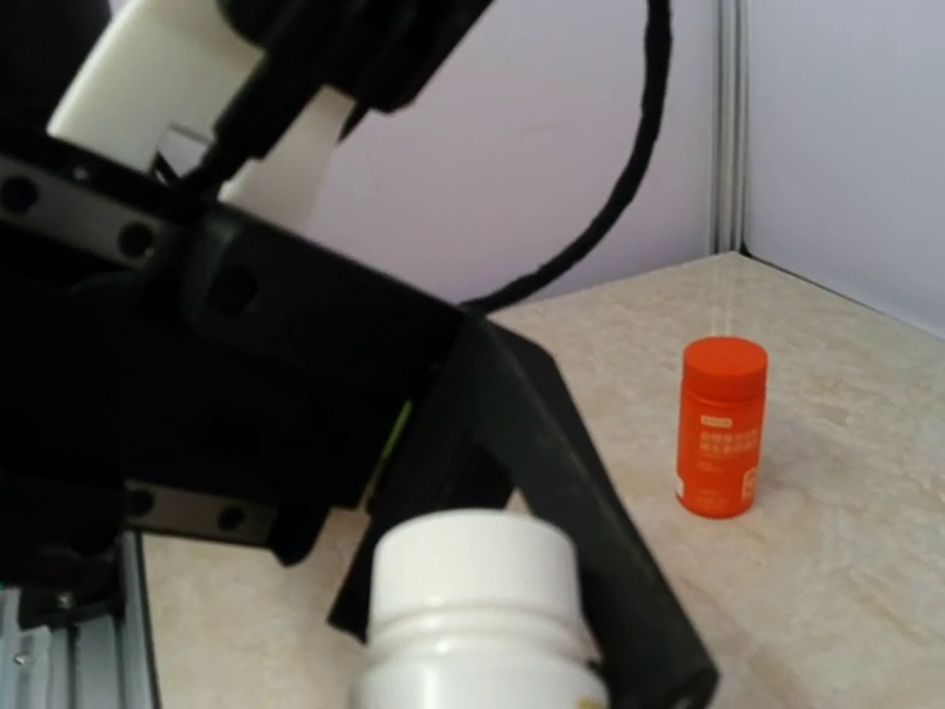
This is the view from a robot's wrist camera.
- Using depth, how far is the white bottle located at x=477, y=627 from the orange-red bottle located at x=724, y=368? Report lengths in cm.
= 37.3
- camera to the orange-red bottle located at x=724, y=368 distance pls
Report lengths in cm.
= 42.4
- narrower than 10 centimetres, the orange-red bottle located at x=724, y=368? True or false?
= True.
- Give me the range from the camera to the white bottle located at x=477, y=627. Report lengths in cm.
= 8.3
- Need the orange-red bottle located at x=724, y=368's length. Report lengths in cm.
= 11.4
